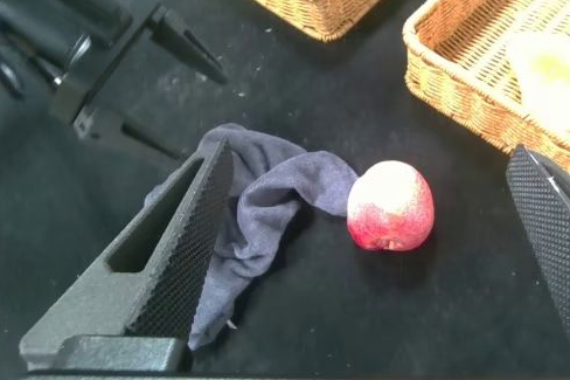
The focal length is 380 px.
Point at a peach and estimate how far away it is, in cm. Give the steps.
Position in the image: (393, 204)
Edges: (390, 160), (390, 249)
Apparent size = 249 - 160 = 89 px
Physical size: about 6.8 cm
Depth = focal length * physical size / apparent size = 380 * 6.8 / 89 = 29.0 cm
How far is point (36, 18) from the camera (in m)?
0.235
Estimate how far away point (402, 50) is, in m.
0.406
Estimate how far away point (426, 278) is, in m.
0.311
